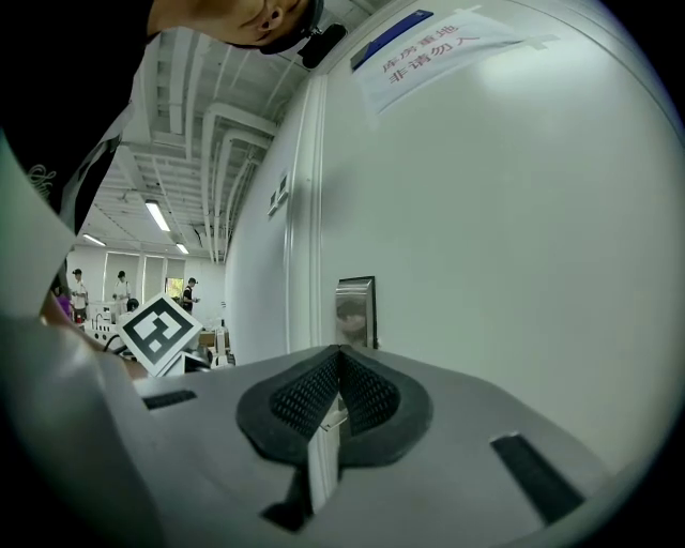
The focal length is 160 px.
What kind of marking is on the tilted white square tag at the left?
A black and white fiducial marker pattern

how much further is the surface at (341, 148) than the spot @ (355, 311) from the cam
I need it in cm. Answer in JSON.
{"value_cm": 7.5}

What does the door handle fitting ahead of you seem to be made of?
It seems to be made of shiny metal.

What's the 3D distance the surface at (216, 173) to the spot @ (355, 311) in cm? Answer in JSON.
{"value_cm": 189.0}

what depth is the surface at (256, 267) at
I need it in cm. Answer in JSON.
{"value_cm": 73.7}

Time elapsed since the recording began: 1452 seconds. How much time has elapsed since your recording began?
1452 seconds

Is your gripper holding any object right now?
No, it doesn't appear to be holding anything.

